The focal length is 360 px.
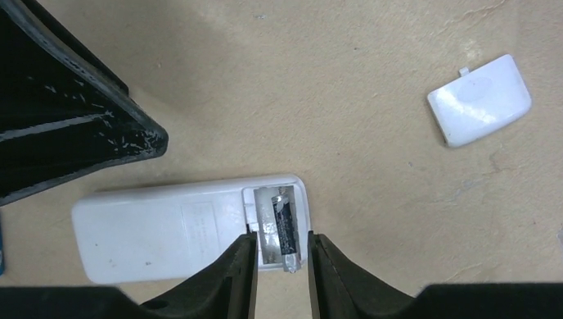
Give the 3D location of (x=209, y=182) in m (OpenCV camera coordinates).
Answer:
(-0.041, 0.013, 0.203)

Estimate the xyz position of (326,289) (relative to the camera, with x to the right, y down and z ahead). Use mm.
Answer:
(11, 32, 86)

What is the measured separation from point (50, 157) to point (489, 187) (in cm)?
22.0

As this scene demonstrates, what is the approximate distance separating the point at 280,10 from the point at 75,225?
16.5 cm

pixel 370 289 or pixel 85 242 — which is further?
pixel 85 242

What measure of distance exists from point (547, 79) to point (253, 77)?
162mm

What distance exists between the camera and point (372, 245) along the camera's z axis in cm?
21.4

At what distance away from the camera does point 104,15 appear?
0.196 metres

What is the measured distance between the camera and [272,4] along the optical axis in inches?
7.53

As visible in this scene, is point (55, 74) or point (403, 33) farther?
point (403, 33)

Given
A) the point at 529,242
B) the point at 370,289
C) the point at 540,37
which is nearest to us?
the point at 370,289

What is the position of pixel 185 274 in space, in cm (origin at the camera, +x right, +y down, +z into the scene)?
(-5.5, 6.6, 20.2)

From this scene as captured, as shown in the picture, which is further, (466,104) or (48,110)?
(466,104)

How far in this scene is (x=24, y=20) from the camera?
0.096 meters

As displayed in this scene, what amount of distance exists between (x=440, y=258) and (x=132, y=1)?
9.08 inches

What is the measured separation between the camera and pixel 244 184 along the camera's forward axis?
0.194m

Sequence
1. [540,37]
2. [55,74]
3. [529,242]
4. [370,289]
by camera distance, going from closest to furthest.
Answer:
1. [370,289]
2. [55,74]
3. [540,37]
4. [529,242]

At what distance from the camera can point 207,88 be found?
7.90 inches

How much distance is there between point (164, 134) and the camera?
0.529 feet

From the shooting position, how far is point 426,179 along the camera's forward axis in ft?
0.673

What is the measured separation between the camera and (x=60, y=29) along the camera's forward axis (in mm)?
158

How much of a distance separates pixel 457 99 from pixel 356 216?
0.283ft

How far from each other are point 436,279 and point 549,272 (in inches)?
2.75
